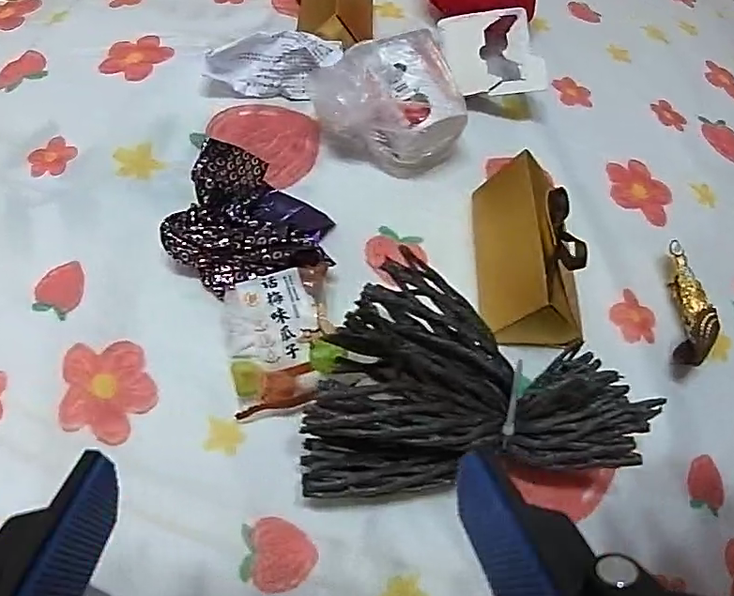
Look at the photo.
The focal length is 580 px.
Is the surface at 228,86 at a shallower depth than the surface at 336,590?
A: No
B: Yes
A: No

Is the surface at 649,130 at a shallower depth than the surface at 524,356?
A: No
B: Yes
A: No

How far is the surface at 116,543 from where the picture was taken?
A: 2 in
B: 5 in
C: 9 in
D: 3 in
C: 9 in

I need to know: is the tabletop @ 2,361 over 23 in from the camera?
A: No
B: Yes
A: No

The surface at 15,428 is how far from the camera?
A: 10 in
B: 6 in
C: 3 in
A: 10 in

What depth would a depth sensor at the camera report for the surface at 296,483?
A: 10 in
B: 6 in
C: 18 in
A: 10 in

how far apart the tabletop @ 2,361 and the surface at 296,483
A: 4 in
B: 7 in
B: 7 in

